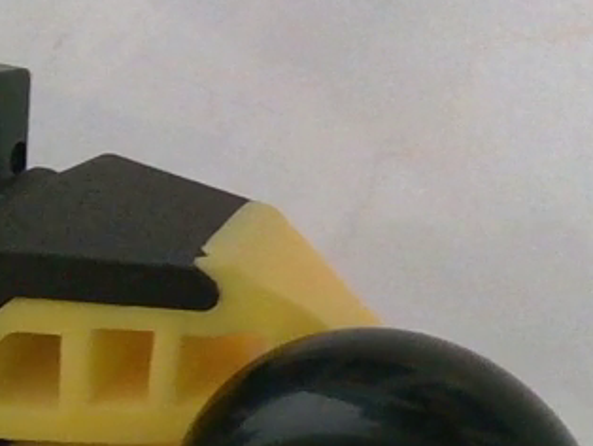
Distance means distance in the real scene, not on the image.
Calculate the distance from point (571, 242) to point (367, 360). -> 15.7 centimeters.
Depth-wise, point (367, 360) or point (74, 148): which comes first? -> Point (367, 360).
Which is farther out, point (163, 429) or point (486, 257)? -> Point (486, 257).
